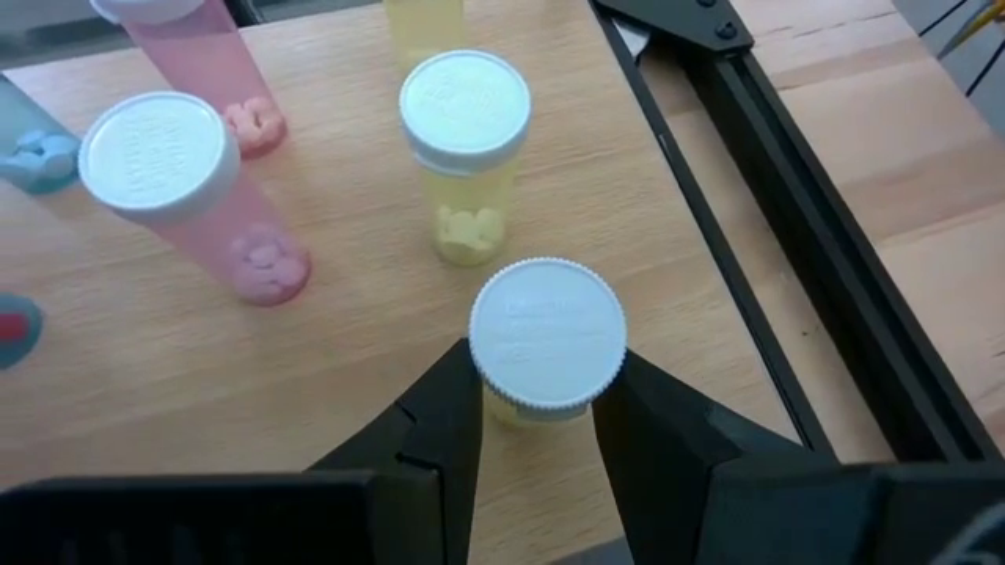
Please work out how wide the yellow bottle at <465, 93> is.
21 millimetres

Length of the pink medicine bottle at <159, 165>?
A: 60 millimetres
B: 28 millimetres
C: 41 millimetres
D: 19 millimetres
A

What distance separates the yellow bottle at <465, 93> from the camera?
A: 189 millimetres
B: 100 millimetres
C: 53 millimetres
D: 359 millimetres
B

